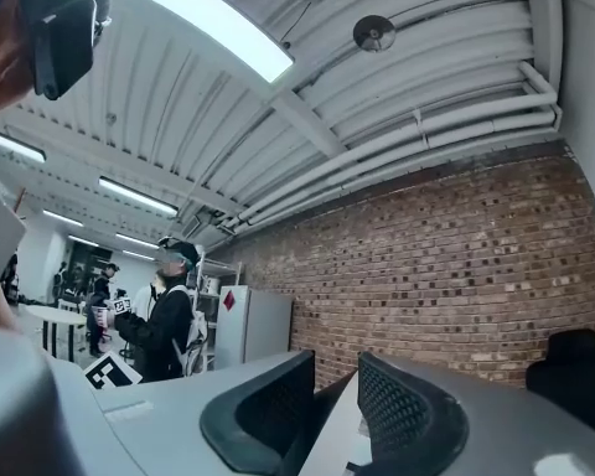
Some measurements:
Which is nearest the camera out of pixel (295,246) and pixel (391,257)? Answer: Pixel (391,257)
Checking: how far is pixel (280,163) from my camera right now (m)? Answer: ~2.19 m
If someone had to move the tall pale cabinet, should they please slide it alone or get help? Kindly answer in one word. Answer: Help
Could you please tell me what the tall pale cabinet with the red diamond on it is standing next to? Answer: The cabinet is standing next to the brick wall.
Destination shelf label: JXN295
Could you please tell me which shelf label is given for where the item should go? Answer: The item should go to the shelf labelled JXN295.
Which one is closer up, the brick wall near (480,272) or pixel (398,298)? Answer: The brick wall near (480,272)
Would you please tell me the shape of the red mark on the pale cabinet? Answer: A diamond
